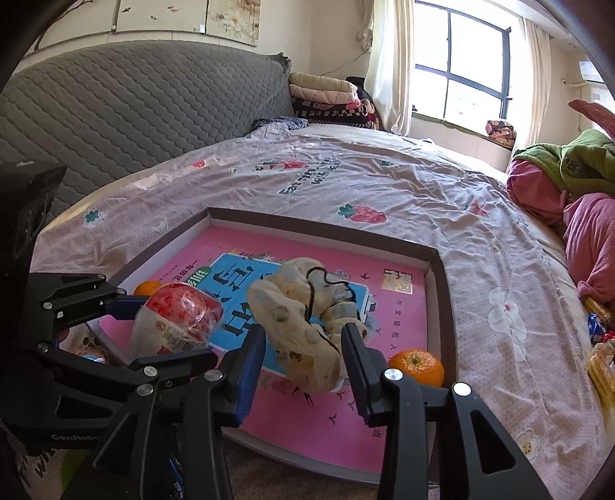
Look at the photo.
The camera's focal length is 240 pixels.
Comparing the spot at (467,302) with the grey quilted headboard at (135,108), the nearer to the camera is the spot at (467,302).
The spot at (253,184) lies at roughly 43.2 cm from the camera.
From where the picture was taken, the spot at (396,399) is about 6.5 cm away.
